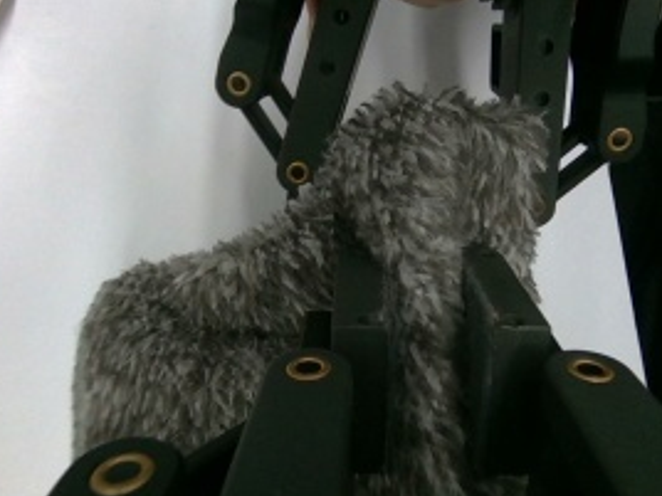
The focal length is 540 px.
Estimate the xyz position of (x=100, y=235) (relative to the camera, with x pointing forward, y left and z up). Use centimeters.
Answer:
(19.6, 8.1, 0.4)

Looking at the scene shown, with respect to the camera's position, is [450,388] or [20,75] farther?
[20,75]

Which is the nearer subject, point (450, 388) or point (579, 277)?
point (450, 388)

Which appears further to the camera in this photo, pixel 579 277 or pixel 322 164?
pixel 579 277

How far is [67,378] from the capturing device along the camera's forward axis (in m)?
0.183

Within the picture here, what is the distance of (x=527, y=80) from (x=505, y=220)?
33mm

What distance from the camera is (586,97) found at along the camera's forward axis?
11.3cm

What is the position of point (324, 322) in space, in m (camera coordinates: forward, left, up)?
(0.094, 0.001, -0.013)

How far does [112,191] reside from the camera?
20.0 centimetres

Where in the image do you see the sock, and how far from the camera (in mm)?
(201, 331), 113 mm

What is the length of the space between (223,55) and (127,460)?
0.084 metres

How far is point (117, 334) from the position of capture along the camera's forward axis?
0.364 ft

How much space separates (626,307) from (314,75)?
0.136m

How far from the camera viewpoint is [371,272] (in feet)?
0.294

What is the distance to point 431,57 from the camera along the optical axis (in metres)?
0.207

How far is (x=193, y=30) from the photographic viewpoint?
0.708 ft

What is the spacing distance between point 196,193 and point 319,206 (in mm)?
110

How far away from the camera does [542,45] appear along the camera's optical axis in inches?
4.10
